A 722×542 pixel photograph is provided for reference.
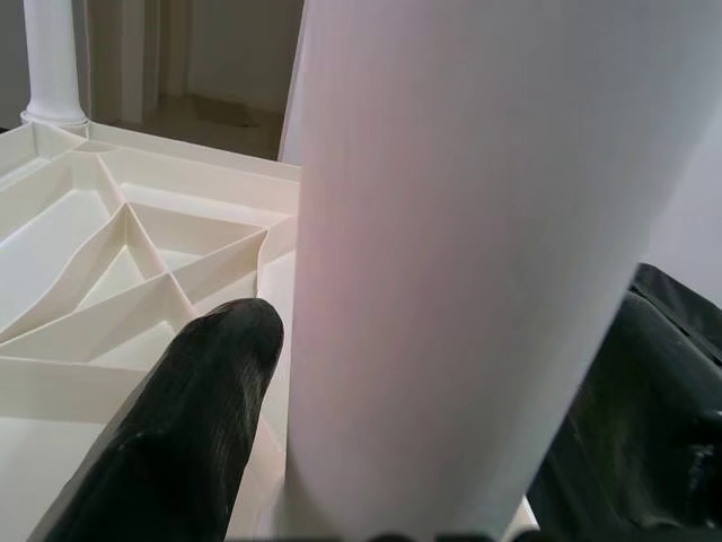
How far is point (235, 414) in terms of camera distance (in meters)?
0.07

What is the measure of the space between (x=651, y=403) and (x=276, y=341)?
64mm

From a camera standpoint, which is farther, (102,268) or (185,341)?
(102,268)

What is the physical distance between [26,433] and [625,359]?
17.9cm

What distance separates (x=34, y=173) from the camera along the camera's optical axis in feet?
0.94

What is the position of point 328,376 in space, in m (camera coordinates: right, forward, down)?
(-0.004, 0.061, 0.014)

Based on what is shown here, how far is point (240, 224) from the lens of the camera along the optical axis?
304 mm

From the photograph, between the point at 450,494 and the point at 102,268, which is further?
the point at 102,268

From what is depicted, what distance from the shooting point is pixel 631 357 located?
0.221 ft

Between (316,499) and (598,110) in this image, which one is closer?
(598,110)

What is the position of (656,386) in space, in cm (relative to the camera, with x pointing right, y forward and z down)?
(4.2, 6.4, 1.7)

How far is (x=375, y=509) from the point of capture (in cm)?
6.5

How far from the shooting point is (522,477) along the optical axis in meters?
0.07

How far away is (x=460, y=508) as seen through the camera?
63 millimetres

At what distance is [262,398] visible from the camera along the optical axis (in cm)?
8.1

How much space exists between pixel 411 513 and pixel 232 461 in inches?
1.07

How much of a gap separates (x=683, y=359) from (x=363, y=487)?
49mm

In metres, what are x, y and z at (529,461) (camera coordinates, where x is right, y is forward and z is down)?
(0.024, 0.066, 0.028)

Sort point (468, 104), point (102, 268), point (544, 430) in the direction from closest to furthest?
point (468, 104) < point (544, 430) < point (102, 268)

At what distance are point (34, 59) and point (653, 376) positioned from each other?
0.47m

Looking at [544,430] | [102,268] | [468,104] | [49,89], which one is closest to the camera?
[468,104]

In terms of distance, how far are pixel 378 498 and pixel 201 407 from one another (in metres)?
0.03

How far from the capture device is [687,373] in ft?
0.20
